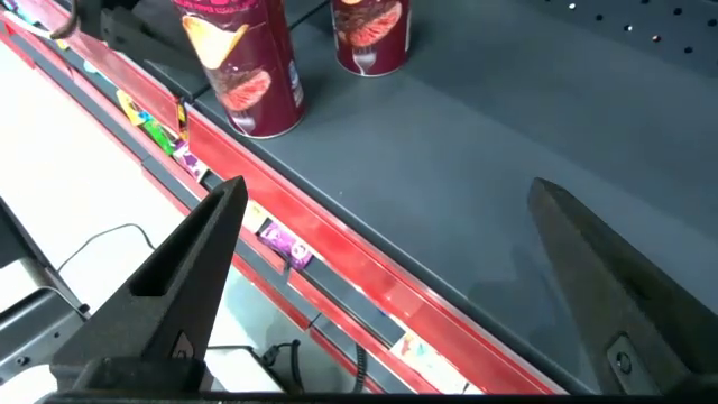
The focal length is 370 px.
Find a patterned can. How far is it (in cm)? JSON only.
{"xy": [238, 29], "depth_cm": 20.5}
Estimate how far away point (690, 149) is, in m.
0.274
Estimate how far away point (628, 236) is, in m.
0.241
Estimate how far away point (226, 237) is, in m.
0.106
